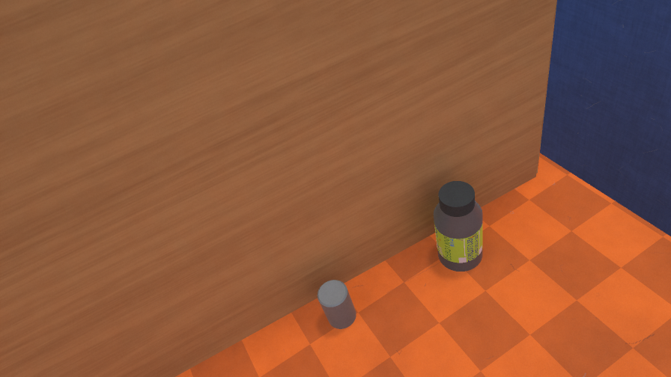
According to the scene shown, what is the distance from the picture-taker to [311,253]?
42.5cm

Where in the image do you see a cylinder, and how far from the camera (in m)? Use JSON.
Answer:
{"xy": [337, 304], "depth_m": 0.412}

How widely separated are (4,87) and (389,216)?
30.5 cm

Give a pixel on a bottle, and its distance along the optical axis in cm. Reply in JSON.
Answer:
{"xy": [458, 227], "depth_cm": 41.0}

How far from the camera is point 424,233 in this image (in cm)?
48.5

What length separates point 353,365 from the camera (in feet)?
1.364

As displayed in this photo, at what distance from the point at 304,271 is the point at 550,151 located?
0.737 metres

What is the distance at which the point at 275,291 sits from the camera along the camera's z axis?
436 millimetres

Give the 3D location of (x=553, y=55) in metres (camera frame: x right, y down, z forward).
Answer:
(0.384, -0.234, 0.841)

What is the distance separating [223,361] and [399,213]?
215 mm

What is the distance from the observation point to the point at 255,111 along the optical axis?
0.315 m

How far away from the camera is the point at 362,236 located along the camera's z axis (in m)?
0.443

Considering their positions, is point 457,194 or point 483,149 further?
point 483,149

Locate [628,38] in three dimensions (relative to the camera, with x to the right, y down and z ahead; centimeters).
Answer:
(42.8, -21.9, 69.9)

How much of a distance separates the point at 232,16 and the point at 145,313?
244mm

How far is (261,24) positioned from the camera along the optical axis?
0.923ft

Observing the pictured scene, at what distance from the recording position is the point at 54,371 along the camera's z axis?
0.375 meters

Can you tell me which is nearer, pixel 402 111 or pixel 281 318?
pixel 402 111

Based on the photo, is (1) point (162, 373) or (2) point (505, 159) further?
(2) point (505, 159)
